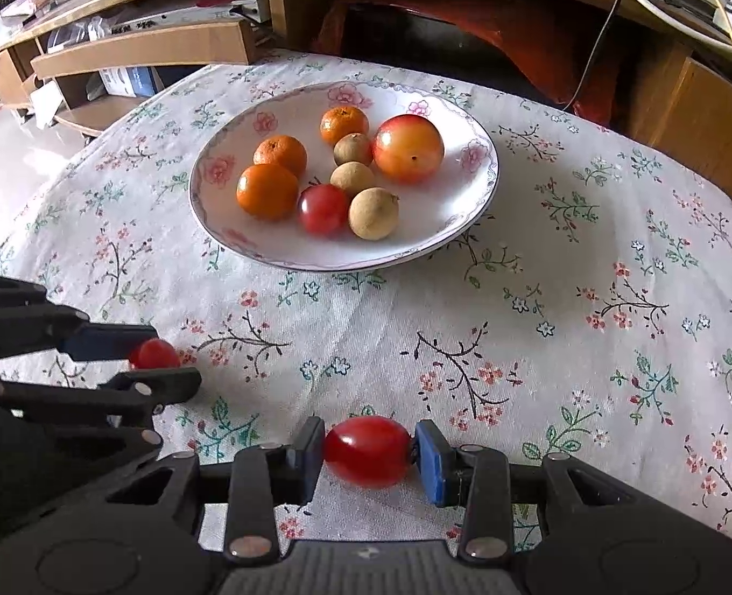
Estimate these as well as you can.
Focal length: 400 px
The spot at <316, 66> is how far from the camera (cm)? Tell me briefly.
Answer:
Close to 35.7 cm.
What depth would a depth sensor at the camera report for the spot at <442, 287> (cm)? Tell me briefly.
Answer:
About 20.1 cm from the camera.
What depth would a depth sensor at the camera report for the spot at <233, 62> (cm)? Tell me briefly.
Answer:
Estimated at 37.0 cm.
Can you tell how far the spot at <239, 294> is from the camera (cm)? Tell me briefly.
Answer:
Close to 20.6 cm.
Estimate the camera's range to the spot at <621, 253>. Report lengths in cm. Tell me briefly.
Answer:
Close to 20.6 cm.
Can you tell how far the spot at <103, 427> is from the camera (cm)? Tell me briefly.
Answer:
The camera is 9.7 cm from the spot at <103, 427>.
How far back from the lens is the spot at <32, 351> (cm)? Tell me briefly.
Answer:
12.3 cm or so.
